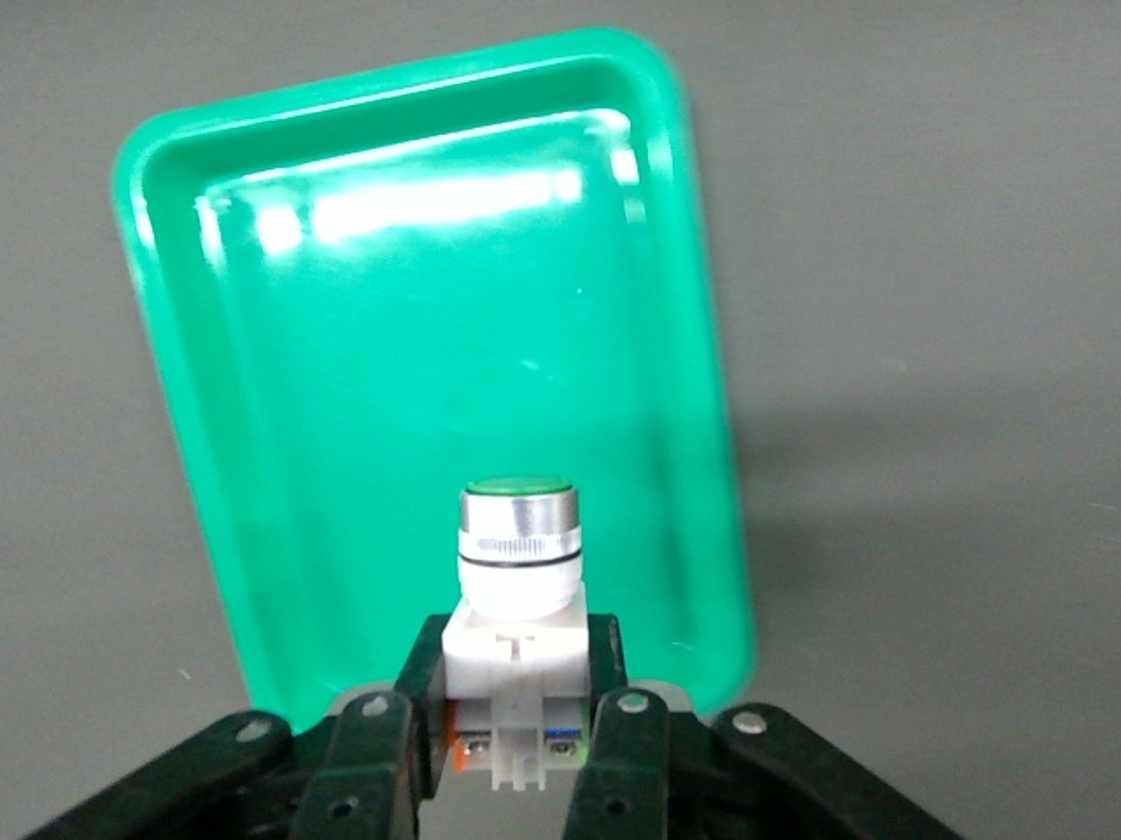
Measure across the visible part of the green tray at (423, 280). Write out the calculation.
Physical span ~ 26.8 cm
Opposite edges: (184, 461), (716, 356)
Span in pixels = sqrt((716 - 184)**2 + (461 - 356)**2) = 542 px
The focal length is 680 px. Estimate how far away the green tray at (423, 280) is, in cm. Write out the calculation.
Depth = focal length * physical span / span in pixels = 680 * 26.8 / 542 = 33.6 cm
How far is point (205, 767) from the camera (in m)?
0.100
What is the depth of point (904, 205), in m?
0.324
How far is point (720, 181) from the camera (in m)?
0.327
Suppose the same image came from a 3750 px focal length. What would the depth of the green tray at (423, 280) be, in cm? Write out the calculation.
Depth = focal length * physical span / span in pixels = 3750 * 26.8 / 542 = 185.4 cm
